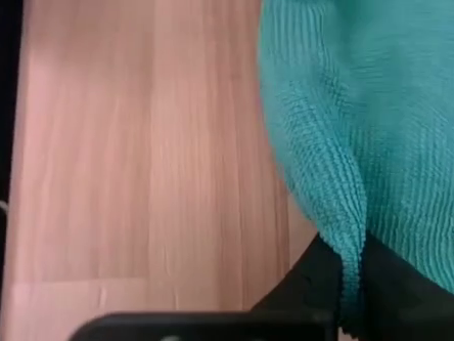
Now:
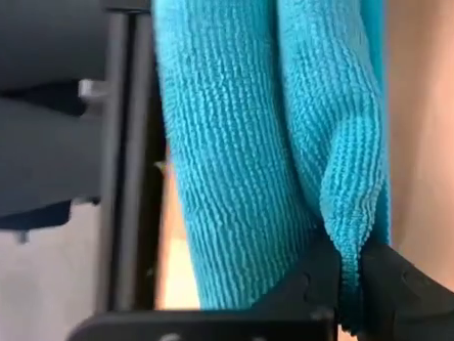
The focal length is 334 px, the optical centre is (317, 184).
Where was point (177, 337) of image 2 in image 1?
on the gripper
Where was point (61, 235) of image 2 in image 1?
out of view
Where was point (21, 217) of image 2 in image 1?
out of view
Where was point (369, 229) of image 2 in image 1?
on the gripper
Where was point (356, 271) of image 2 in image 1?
on the gripper
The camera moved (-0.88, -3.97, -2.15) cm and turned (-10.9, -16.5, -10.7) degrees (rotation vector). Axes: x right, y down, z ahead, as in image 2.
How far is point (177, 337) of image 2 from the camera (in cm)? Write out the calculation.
Same point in image 1: it moves with the camera, so can't triangulate
Depth by eye ≈ 3.6 cm
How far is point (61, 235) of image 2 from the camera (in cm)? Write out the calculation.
Same point in image 1: out of view, so can't triangulate
Depth by eye ≈ 124.2 cm
